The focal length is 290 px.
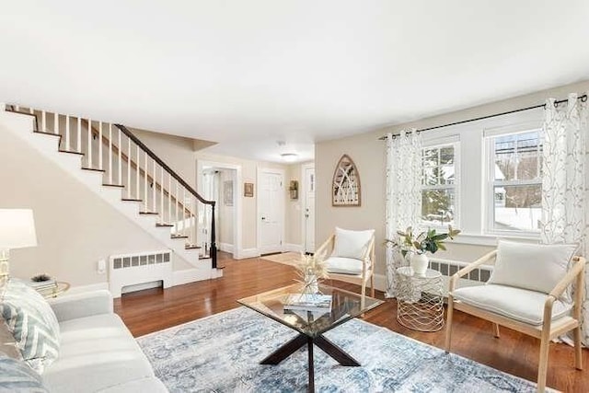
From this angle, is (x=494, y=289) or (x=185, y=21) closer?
(x=185, y=21)

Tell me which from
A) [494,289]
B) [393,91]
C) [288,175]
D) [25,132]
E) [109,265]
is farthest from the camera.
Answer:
[288,175]

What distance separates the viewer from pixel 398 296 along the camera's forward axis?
3.34 metres

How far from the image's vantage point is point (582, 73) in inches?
89.6

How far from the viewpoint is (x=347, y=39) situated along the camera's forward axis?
5.82 ft

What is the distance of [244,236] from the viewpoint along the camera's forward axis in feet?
20.4

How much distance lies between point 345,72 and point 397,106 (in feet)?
3.41

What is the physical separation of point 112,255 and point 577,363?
4584 millimetres

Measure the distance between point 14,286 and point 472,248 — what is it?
3.70 m

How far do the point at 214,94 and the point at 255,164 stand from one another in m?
3.74

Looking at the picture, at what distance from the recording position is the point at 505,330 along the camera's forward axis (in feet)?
8.68

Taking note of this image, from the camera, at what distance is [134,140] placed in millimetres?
3838

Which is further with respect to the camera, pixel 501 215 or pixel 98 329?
pixel 501 215

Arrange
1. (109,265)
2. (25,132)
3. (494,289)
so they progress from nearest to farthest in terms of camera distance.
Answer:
(494,289) → (25,132) → (109,265)

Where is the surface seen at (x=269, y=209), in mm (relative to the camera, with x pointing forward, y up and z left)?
(6688, -297, 582)

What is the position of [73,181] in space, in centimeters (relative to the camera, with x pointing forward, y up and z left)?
(339, 17, 258)

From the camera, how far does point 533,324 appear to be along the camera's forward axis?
181 cm

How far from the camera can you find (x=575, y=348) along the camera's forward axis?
202 cm

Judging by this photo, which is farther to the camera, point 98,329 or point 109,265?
point 109,265

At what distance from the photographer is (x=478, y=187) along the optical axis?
119 inches

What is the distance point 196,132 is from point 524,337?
4.26 m

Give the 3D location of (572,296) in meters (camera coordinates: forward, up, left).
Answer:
(2.33, -0.80, -2.23)

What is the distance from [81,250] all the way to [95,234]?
23 centimetres
